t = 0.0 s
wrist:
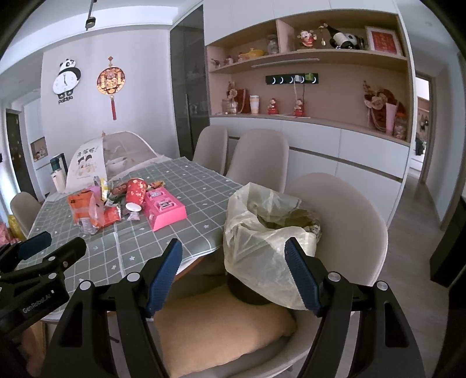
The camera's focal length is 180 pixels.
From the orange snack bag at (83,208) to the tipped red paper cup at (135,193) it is 18 cm.
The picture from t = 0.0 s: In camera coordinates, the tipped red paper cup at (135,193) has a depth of 46 cm.
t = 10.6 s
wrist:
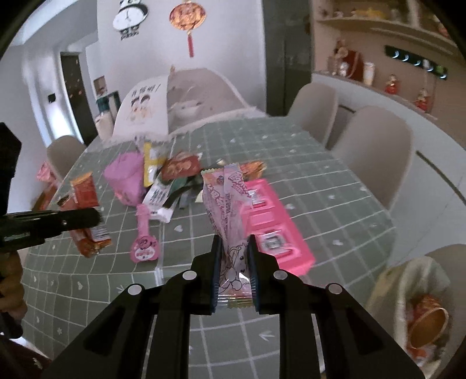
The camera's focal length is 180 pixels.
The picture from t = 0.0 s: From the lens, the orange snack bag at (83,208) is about 39 cm away.
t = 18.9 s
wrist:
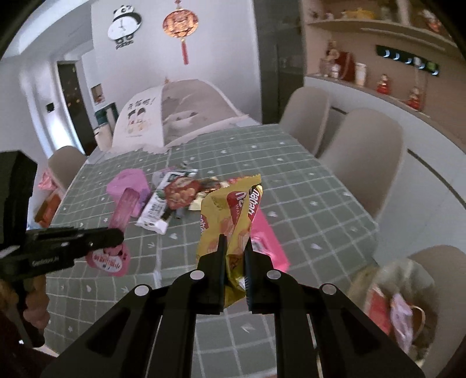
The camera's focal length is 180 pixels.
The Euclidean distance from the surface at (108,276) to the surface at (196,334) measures 20 cm.
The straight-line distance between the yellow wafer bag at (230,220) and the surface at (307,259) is 20 cm.
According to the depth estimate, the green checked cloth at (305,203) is 36 cm from the camera.
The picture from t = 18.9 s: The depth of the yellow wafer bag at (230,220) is 14 cm.
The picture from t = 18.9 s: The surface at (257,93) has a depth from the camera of 194 cm.
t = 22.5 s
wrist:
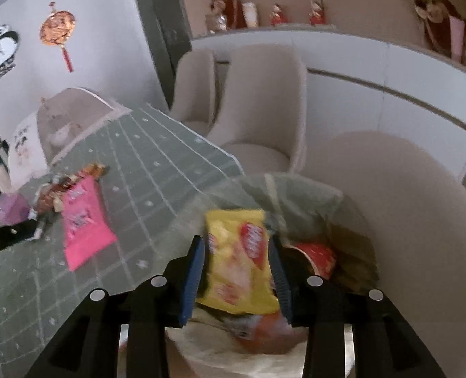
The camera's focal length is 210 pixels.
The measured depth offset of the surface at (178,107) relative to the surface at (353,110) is 53 cm.
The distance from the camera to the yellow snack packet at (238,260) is 20 cm.
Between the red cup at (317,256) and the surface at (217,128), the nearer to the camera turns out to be the red cup at (317,256).
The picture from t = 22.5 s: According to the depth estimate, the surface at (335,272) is 20 cm from the camera.
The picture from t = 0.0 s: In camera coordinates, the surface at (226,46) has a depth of 132 cm.
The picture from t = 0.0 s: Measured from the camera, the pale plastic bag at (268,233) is 32 cm away.
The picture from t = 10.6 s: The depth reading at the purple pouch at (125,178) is 27 cm.
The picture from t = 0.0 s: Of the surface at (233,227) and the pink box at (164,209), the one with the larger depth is the pink box at (164,209).
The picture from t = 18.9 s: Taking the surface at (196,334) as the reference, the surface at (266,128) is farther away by 49 cm.
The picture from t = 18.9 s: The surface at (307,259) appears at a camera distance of 27 cm.
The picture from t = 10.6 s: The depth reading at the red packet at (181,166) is 33 cm.
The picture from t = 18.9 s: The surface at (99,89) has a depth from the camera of 271 cm.
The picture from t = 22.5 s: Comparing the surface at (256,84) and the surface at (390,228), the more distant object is the surface at (256,84).
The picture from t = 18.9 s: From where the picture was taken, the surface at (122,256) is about 17 cm away.
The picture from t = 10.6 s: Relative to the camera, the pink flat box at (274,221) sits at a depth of 24 cm.
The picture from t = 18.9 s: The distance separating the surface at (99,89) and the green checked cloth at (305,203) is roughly 472 cm.
